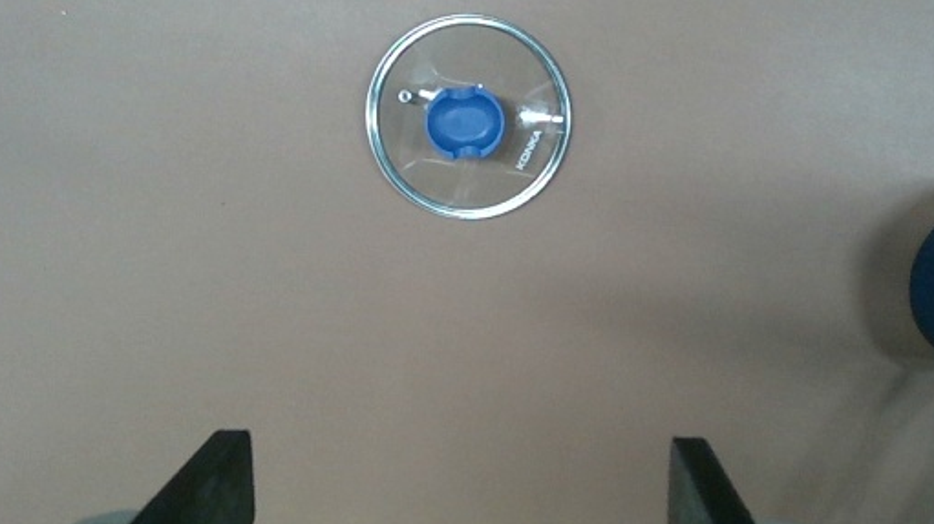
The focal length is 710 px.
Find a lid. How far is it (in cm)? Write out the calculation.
Position in the image: (467, 97)
Edge pixels: (366, 116), (569, 116)
Apparent size = 569 - 366 = 203 px
Physical size: about 17.2 cm
Distance from the camera = focal length * physical size / apparent size = 710 * 17.2 / 203 = 60.2 cm
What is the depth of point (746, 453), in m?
0.65
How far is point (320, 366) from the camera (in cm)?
64.8
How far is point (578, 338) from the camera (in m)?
0.64
